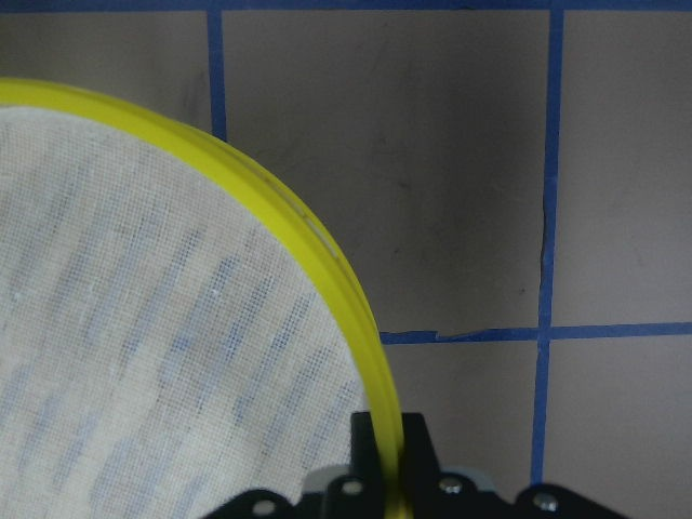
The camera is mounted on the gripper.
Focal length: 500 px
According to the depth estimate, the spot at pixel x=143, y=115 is 119 millimeters from the camera.
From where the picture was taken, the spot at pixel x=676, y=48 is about 355 millimeters away.
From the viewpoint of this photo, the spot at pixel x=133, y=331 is 176 millimeters away.
